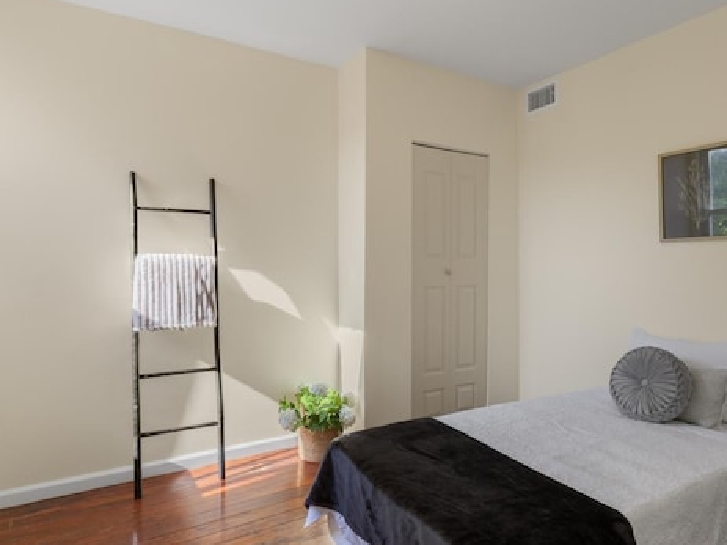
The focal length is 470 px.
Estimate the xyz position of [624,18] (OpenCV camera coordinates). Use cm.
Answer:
(148, -145, 261)

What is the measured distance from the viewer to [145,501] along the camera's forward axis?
252cm

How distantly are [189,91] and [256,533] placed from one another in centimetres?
249

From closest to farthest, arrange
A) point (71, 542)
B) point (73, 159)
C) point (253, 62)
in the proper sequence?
point (71, 542) → point (73, 159) → point (253, 62)

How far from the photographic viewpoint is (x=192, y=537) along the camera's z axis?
7.13ft

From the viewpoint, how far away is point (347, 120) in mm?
3273

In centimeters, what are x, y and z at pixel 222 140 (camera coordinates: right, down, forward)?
(-89, -84, 299)

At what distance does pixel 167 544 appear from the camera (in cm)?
213

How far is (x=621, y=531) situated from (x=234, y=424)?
2.30 meters

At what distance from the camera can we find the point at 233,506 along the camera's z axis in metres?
2.46

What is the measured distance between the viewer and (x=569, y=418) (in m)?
2.30

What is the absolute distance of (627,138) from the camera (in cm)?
294

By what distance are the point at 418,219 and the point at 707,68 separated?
186cm

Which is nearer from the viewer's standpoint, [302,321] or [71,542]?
[71,542]

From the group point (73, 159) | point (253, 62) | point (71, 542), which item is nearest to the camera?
point (71, 542)

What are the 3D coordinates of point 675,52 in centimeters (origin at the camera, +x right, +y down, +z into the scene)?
(183, -129, 268)

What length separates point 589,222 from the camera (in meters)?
3.17

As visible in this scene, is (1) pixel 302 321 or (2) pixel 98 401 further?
(1) pixel 302 321

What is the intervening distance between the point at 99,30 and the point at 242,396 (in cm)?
230

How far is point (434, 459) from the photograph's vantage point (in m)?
1.86

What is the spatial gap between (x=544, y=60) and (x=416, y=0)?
46.0 inches

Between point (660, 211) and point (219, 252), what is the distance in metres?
2.71

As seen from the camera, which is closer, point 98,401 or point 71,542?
point 71,542
